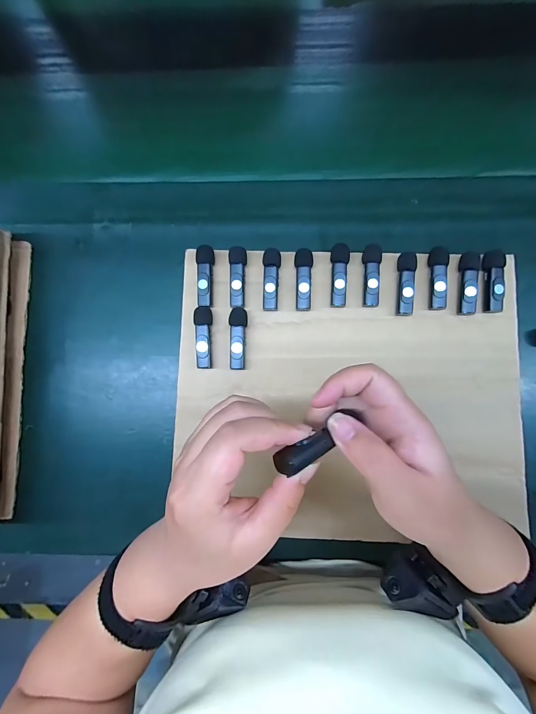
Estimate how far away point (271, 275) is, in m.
0.318
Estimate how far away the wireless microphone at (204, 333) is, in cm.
32.2
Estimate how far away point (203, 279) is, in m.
0.321
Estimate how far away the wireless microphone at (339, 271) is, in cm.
32.2
